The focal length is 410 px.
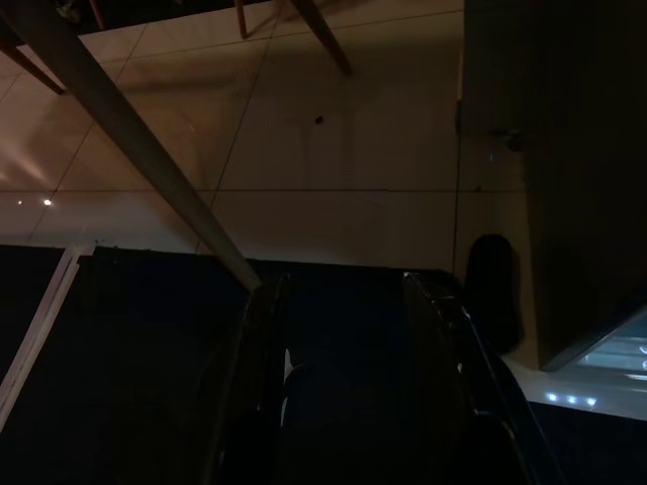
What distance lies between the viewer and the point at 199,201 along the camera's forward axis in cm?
64.4

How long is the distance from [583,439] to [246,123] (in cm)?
103.8

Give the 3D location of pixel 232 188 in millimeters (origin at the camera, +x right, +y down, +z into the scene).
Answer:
(-241, -135, 1047)

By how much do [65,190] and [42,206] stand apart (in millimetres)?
76

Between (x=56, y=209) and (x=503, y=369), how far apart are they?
4.489 ft

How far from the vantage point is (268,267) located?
2.979 feet

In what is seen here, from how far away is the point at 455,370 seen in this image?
72 millimetres

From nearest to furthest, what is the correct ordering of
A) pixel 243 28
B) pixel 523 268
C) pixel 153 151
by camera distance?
pixel 153 151, pixel 523 268, pixel 243 28

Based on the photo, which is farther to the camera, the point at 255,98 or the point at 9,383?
the point at 255,98

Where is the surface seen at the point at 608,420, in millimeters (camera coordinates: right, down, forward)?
(429, 274, 622)

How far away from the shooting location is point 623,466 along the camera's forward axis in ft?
1.96

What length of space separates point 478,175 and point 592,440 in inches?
20.66

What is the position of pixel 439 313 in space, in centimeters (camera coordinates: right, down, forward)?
(2.3, 1.5, 8.4)

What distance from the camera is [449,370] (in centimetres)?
7.5

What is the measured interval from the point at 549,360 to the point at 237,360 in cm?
67.6

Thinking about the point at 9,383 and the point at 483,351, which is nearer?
the point at 483,351

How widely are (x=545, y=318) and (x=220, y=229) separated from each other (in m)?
0.55

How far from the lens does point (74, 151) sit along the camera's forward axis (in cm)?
129.7

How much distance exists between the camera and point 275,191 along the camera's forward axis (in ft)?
3.31

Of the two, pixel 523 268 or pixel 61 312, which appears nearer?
pixel 523 268

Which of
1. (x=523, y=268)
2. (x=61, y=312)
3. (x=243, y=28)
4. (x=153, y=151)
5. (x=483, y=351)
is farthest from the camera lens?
(x=243, y=28)

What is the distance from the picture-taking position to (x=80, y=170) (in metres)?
1.24

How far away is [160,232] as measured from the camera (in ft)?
3.35
